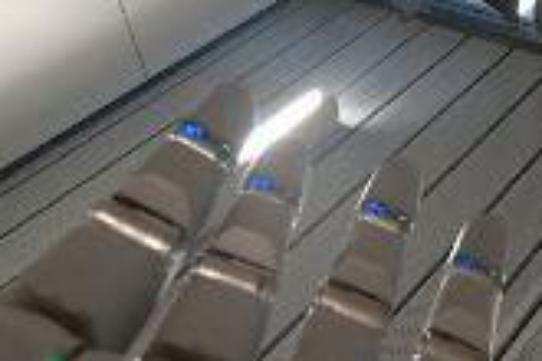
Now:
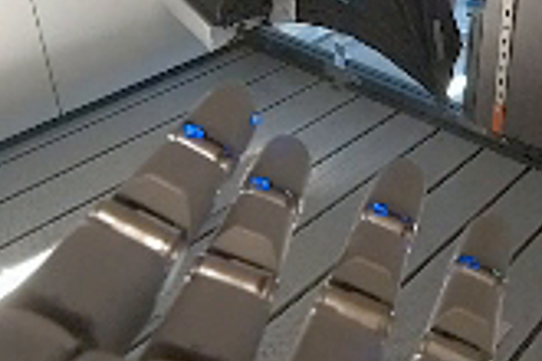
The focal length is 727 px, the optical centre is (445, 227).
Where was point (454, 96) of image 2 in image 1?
[526, 13]
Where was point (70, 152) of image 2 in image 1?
[152, 120]
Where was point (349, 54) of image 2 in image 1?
out of view
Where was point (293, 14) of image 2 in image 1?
out of view
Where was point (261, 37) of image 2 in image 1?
out of view
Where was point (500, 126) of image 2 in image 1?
out of view
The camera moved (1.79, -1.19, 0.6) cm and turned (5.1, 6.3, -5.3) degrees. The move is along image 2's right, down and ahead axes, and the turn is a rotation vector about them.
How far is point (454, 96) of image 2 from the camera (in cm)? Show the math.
Same point in image 1: (526, 13)
Lens distortion: small, but non-square pixels can throw off triangulation
Estimated depth ≈ 252.0 cm
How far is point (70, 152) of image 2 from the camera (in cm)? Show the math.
Same point in image 1: (152, 120)
Lens distortion: small, but non-square pixels can throw off triangulation
Estimated depth ≈ 227.2 cm
